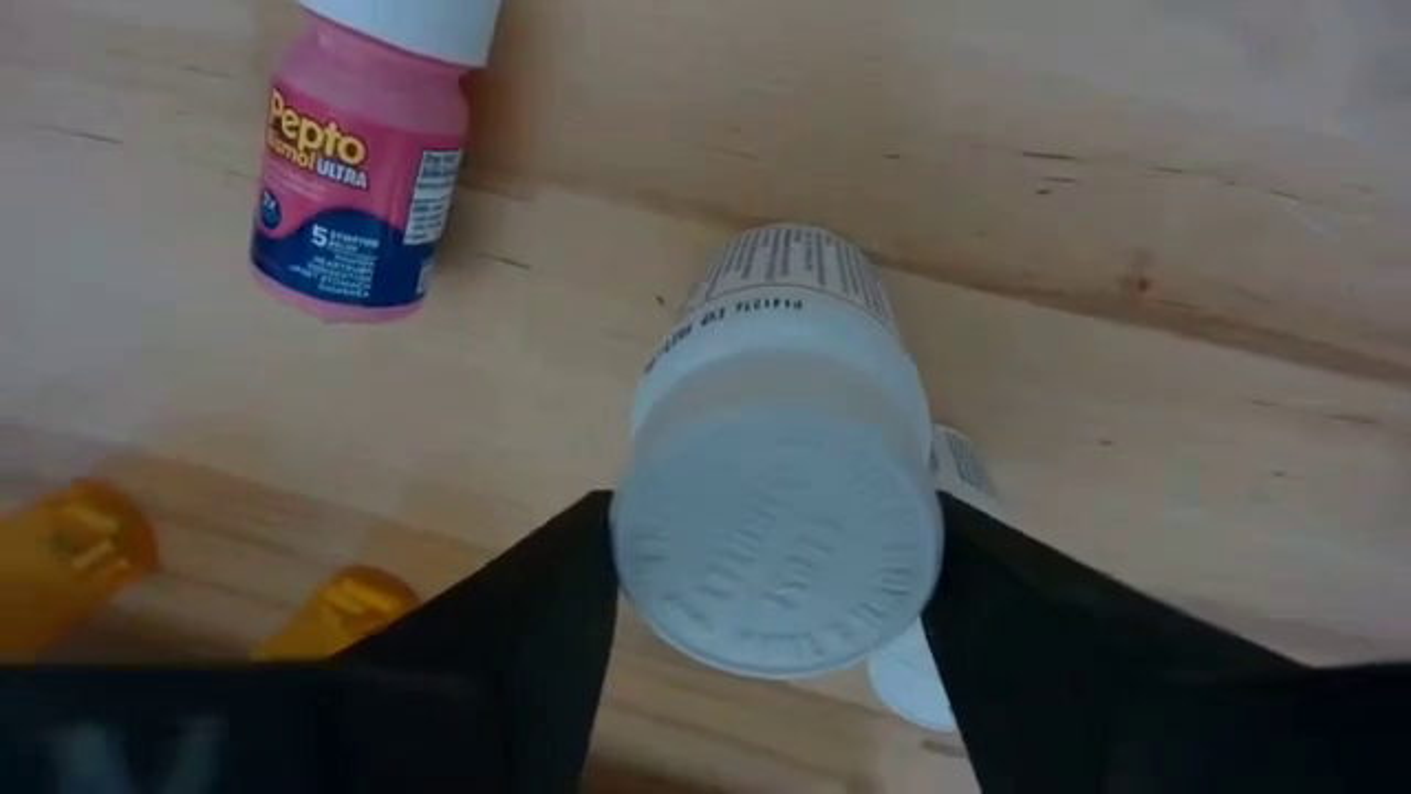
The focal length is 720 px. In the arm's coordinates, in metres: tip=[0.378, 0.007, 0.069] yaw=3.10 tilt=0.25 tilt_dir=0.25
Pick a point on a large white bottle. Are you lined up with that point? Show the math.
Large white bottle: pixel (772, 475)
Where the gripper would land: (777, 528)
Gap right in the picture ≈ 0.002 m
Gap up in the picture ≈ 0.019 m
Picture right, in the arm's axes = (cos(yaw), sin(yaw)) = (cos(3.10), sin(3.10)) = (-0.999, 0.042)
Picture up, in the arm's axes = (-sin(yaw), cos(yaw)) = (-0.042, -0.999)
Move = gap right × picture right + gap up × picture up = 0.002 × (-0.999, 0.042) + 0.019 × (-0.042, -0.999) = (-0.003, -0.019) m
New position = tip + move = (0.378, 0.007) + (-0.003, -0.019) = (0.375, -0.012) m
Length of the move = √((-0.003)² + (-0.019)²) = 0.019 m
Lined up (within 0.02 m)? 0.019 < 0.02, so yes
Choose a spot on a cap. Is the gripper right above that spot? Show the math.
Cap: pixel (779, 543)
Where the gripper would land: (777, 528)
Gap right in the picture ≈ 0.004 m
Gap up in the picture ≈ 0.010 m (measured in the arm's xy plane; from this camera angle, the point appears below the landing spot)
Picture right, in the arm's axes = (cos(yaw), sin(yaw)) = (cos(3.10), sin(3.10)) = (-0.999, 0.042)
Picture up, in the arm's axes = (-sin(yaw), cos(yaw)) = (-0.042, -0.999)
Move = gap right × picture right + gap up × picture up = 0.004 × (-0.999, 0.042) + 0.010 × (-0.042, -0.999) = (-0.004, -0.010) m
New position = tip + move = (0.378, 0.007) + (-0.004, -0.010) = (0.374, -0.003) m
Length of the move = √((-0.004)² + (-0.010)²) = 0.011 m
Lined up (within 0.02 m)? 0.011 < 0.02, so yes
